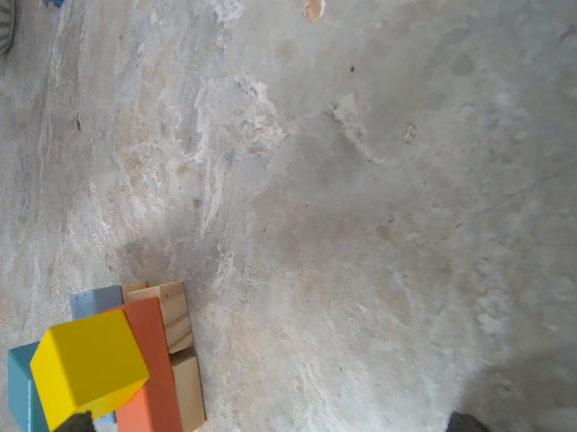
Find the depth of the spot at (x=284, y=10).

About 13.1 cm

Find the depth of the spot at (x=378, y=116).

About 11.2 cm

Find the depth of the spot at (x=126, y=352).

About 14.1 cm

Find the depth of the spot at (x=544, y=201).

About 9.0 cm

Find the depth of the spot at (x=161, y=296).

About 16.0 cm

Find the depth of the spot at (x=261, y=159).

About 14.0 cm

